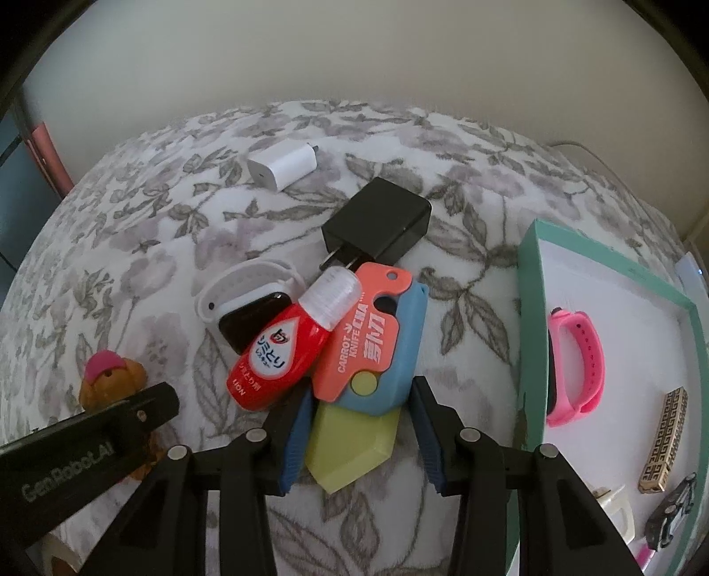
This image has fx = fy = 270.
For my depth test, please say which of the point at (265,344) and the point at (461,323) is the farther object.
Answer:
point at (461,323)
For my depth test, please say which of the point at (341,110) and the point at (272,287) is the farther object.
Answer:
point at (341,110)
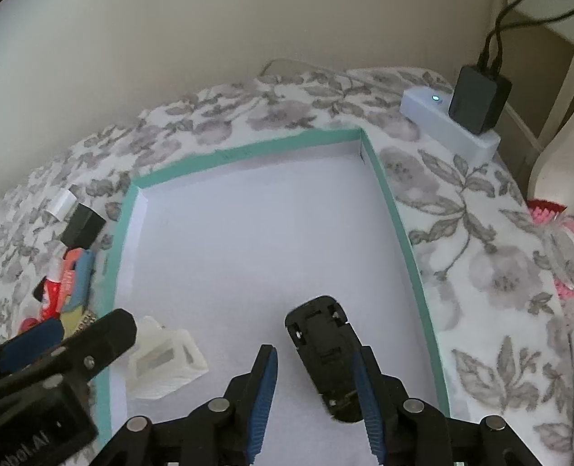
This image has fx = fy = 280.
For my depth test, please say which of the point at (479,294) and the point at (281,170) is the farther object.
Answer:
point at (281,170)
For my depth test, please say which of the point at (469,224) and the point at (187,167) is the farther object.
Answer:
point at (187,167)
